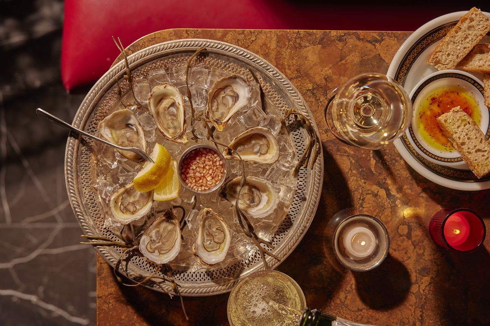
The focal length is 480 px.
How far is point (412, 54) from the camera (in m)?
0.68
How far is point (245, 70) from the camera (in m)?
0.67
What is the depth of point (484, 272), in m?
0.72
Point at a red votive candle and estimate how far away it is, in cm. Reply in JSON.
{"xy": [457, 229], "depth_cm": 69.1}
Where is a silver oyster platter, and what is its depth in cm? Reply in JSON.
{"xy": [119, 170], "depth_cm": 66.5}
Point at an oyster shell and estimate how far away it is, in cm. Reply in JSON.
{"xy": [168, 112], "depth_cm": 68.1}
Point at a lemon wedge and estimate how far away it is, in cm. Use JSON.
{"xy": [153, 170], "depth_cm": 62.0}
